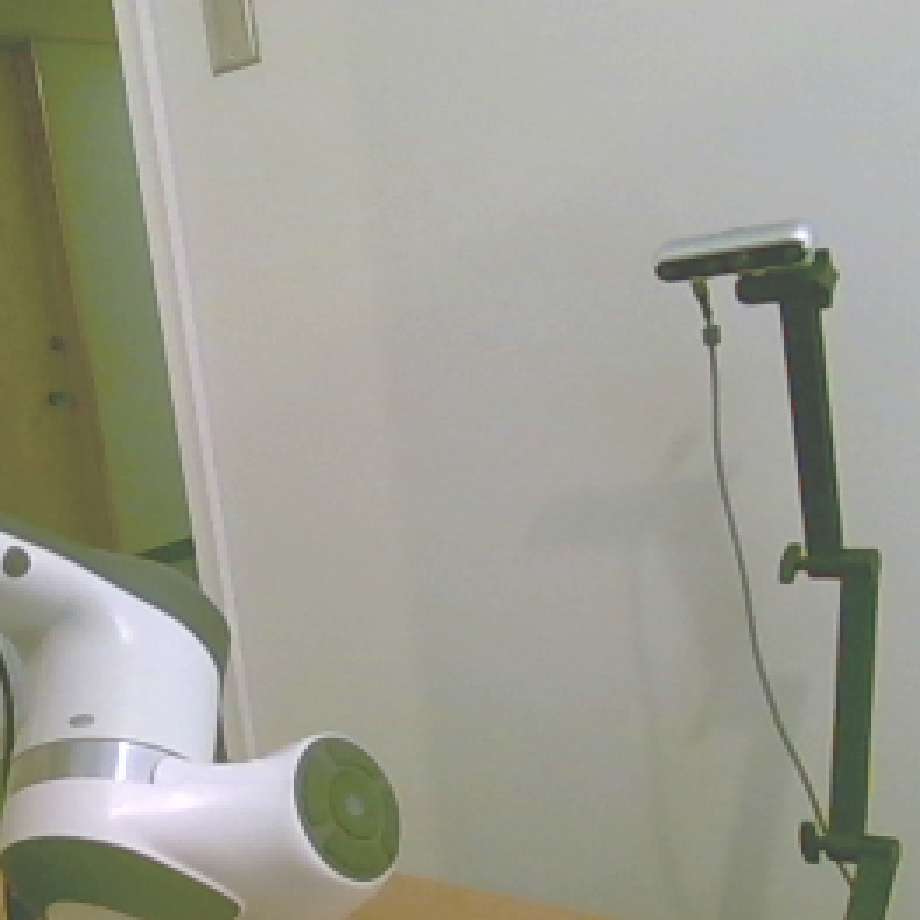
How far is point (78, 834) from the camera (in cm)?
58.7
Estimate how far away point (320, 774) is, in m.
0.613
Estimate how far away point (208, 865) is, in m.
0.605
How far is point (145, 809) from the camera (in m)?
0.595
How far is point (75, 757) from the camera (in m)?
0.604
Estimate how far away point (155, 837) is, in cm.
59.4
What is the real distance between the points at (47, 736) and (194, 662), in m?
0.078
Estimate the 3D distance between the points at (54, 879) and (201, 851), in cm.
6.4
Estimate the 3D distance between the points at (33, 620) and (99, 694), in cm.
5.1
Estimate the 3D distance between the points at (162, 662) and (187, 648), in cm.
1.7
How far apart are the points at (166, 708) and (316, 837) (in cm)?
9.1
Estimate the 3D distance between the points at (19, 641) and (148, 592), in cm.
6.8
